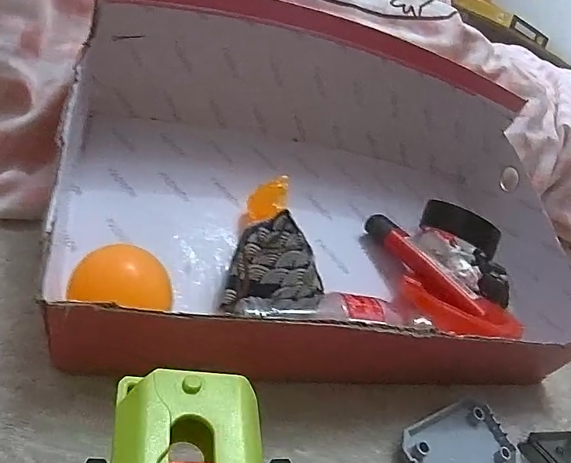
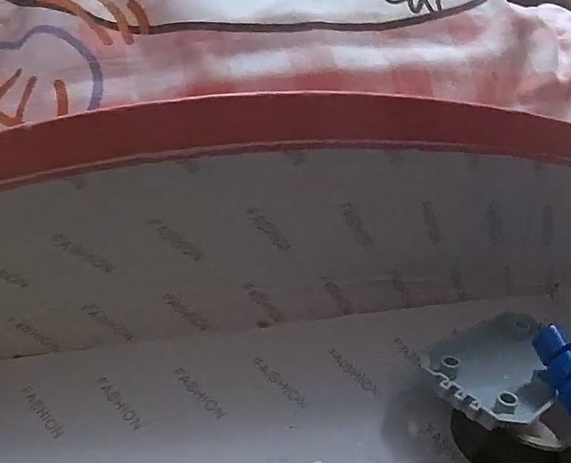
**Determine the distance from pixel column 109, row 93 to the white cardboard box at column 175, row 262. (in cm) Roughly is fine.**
7 centimetres

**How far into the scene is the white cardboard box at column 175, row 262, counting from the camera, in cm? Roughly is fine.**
14 centimetres

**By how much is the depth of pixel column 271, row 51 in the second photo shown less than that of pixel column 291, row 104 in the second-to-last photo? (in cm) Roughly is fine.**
12 centimetres

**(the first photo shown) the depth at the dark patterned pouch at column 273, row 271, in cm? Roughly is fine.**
19 centimetres

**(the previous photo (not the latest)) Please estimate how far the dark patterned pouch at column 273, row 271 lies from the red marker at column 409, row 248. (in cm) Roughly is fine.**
9 centimetres

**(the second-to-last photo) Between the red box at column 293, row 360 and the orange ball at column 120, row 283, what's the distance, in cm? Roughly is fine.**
7 centimetres

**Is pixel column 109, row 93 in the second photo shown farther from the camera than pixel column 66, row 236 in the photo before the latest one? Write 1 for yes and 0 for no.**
0

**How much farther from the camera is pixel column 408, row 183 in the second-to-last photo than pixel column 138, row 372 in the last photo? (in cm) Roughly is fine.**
18 centimetres

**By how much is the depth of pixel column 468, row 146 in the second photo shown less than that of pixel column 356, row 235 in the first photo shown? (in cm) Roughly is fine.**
14 centimetres

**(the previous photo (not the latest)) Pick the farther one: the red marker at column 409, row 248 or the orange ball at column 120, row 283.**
the red marker

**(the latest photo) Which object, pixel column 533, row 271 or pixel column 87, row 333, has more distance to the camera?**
pixel column 533, row 271

